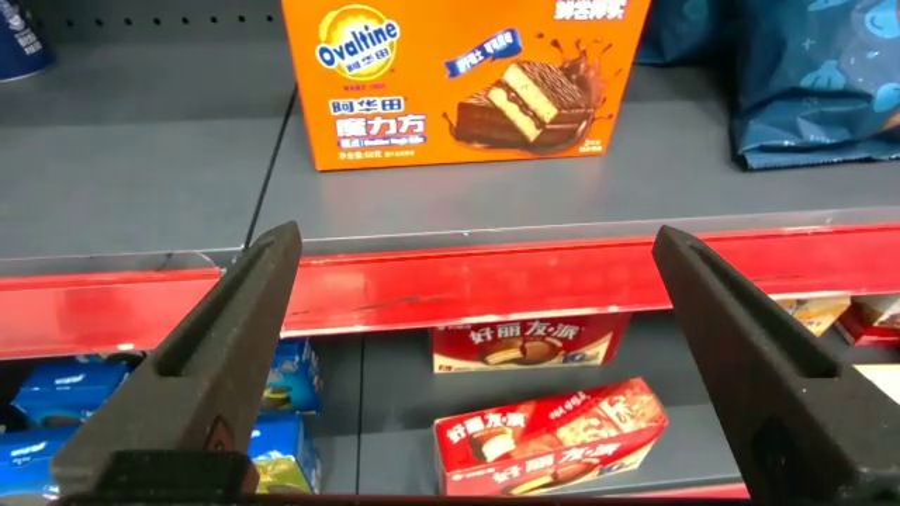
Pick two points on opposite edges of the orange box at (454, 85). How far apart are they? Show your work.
True span ≈ 18.5 cm
Edge pixels: (298, 85), (626, 85)
Apparent span = 626 - 298 = 328 px
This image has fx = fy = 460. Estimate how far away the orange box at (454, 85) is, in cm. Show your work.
Distance = focal length × true span / apparent span = 460 × 18.5 / 328 = 25.9 cm
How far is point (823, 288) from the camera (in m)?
0.262
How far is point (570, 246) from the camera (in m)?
0.241
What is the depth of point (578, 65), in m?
0.255
